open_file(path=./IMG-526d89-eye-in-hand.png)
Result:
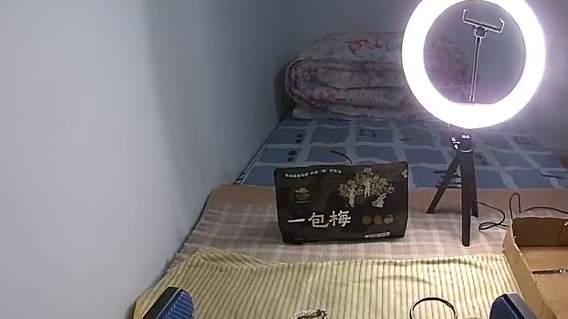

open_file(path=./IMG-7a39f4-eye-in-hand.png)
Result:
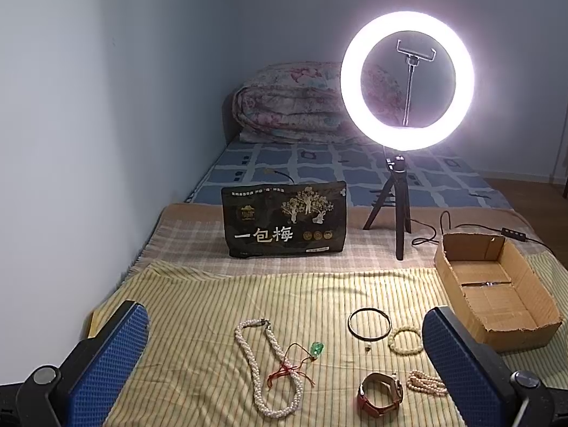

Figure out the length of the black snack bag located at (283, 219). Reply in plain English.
Roughly 23.9 cm at its longest.
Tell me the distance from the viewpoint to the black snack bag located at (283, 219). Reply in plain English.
63.7 cm from the camera.
